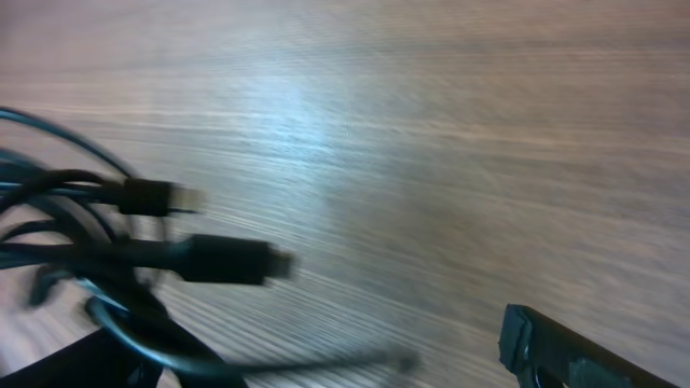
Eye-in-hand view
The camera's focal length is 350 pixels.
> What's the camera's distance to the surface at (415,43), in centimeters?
19.2 centimeters.
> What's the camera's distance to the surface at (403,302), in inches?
7.2 inches.
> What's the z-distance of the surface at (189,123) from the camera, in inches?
10.9 inches.
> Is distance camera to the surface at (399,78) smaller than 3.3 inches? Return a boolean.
False
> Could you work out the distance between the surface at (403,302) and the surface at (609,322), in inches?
3.4 inches.
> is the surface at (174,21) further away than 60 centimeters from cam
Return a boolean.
False
